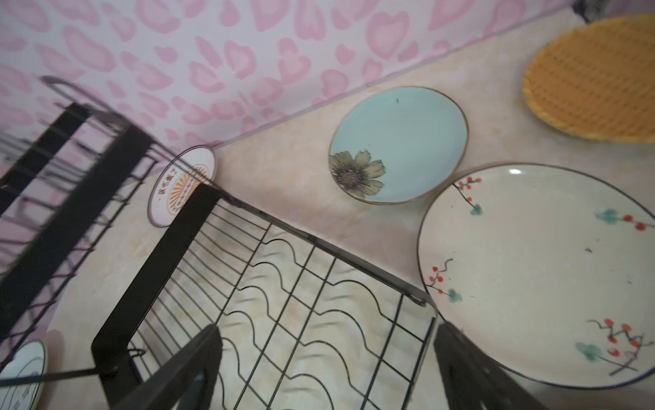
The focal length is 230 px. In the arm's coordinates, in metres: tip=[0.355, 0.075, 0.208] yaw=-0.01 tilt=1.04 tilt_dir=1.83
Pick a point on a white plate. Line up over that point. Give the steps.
White plate: pixel (537, 242)
Going straight down, the gripper lands at: (396, 342)
Offset right in the picture ≈ 0.153 m
Offset up in the picture ≈ 0.082 m
Picture right, in the arm's axes = (cos(yaw), sin(yaw)) = (cos(-0.01), sin(-0.01)) = (1.000, -0.010)
Picture up, in the arm's axes = (-sin(yaw), cos(yaw)) = (0.010, 1.000)
Move = offset right * picture right + offset up * picture up = 0.153 * (1.000, -0.010) + 0.082 * (0.010, 1.000) = (0.154, 0.080) m
New position = tip + move = (0.355, 0.075) + (0.154, 0.080) = (0.509, 0.155) m
Length of the move = sqrt(0.154^2 + 0.080^2) = 0.174 m
Lined up to begin with (within 0.02 m)? 0.174 >= 0.02, so no
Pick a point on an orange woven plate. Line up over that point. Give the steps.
Orange woven plate: pixel (590, 77)
Going straight down, the gripper lands at: (396, 342)
Offset right in the picture ≈ 0.266 m
Offset up in the picture ≈ 0.255 m
Picture right, in the arm's axes = (cos(yaw), sin(yaw)) = (cos(-0.01), sin(-0.01)) = (1.000, -0.010)
Picture up, in the arm's axes = (-sin(yaw), cos(yaw)) = (0.010, 1.000)
Move = offset right * picture right + offset up * picture up = 0.266 * (1.000, -0.010) + 0.255 * (0.010, 1.000) = (0.269, 0.252) m
New position = tip + move = (0.355, 0.075) + (0.269, 0.252) = (0.624, 0.327) m
Length of the move = sqrt(0.269^2 + 0.252^2) = 0.369 m
Lined up to begin with (within 0.02 m)? 0.369 >= 0.02, so no
